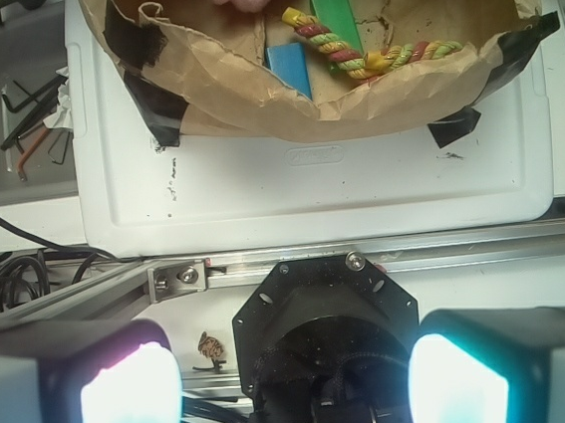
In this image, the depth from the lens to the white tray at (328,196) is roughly 270 millimeters.
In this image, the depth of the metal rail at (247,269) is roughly 272 millimeters.
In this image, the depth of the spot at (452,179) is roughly 262 millimeters.
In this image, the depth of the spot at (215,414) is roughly 261 millimeters.
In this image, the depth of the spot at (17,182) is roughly 300 millimeters.
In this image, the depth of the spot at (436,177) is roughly 264 millimeters.
